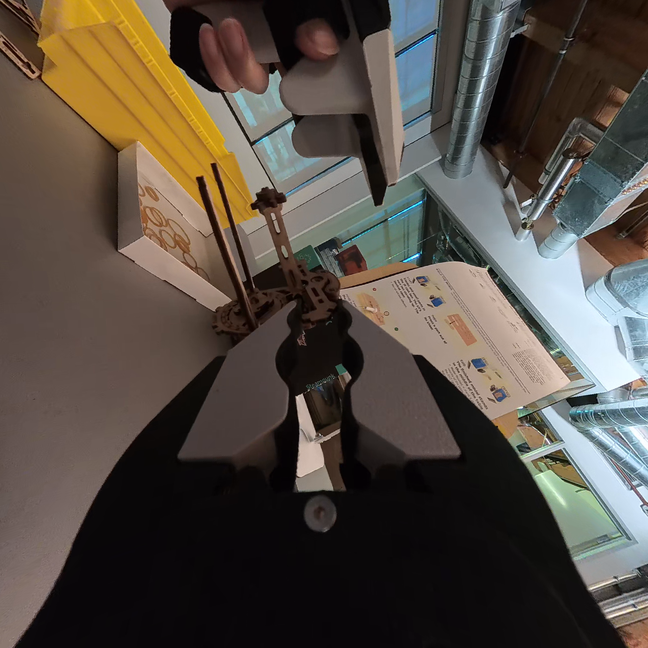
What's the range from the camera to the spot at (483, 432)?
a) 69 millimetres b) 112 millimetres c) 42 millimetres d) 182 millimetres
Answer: a) 69 millimetres
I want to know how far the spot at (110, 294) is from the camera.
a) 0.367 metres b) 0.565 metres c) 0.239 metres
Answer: c) 0.239 metres
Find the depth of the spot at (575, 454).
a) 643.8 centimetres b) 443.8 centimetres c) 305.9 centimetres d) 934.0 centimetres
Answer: c) 305.9 centimetres
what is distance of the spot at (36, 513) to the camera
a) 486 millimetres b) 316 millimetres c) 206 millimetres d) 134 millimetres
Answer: d) 134 millimetres
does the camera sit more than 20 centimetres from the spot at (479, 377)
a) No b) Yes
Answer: b) Yes
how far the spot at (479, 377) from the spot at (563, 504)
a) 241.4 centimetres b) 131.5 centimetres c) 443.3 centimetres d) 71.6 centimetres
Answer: c) 443.3 centimetres
